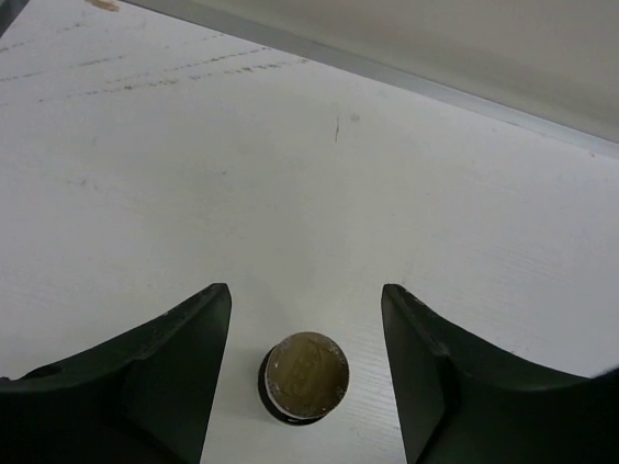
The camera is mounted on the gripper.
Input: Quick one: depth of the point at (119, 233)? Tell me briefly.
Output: It's 31.0 centimeters away.
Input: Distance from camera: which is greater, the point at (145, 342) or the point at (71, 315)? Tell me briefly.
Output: The farther one is the point at (71, 315).
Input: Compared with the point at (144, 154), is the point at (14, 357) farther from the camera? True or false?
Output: False.
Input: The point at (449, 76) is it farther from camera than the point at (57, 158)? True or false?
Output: True.
